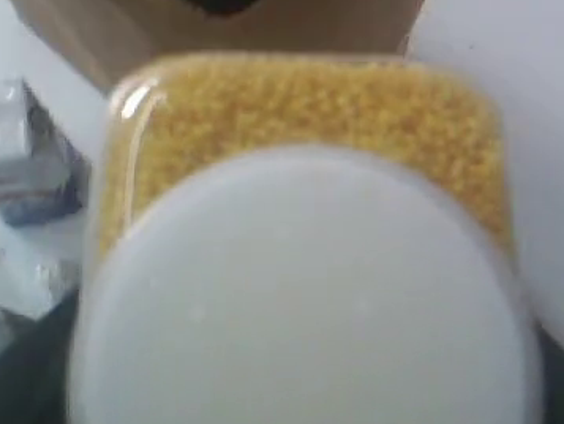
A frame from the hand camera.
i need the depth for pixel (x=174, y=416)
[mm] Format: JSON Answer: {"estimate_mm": 70}
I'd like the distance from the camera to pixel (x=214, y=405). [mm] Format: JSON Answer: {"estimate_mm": 70}
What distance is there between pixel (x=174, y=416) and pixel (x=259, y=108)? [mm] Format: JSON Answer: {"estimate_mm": 37}
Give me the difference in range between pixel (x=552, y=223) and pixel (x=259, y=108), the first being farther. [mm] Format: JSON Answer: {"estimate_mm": 382}
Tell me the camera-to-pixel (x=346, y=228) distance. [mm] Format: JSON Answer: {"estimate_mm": 75}
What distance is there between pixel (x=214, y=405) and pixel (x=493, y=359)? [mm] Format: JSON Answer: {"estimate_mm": 25}
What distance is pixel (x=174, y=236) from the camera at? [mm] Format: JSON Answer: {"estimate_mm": 75}
